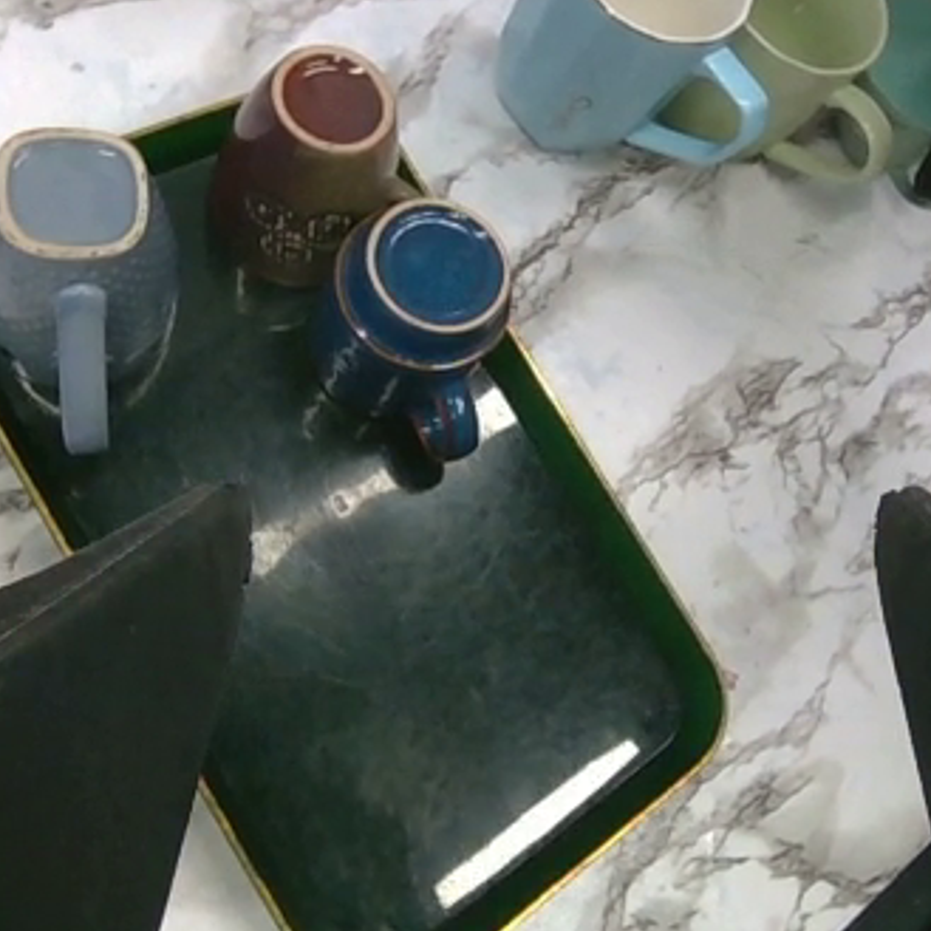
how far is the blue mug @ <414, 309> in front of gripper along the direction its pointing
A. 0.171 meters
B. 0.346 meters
A

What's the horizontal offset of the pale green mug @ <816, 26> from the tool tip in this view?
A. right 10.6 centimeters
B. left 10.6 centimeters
A

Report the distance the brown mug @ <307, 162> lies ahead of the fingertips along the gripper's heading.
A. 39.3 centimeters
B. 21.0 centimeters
B

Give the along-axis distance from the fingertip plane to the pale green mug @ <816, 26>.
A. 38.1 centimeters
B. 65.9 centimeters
A

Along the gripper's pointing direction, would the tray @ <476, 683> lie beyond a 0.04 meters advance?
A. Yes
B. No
A

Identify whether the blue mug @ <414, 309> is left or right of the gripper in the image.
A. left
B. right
A

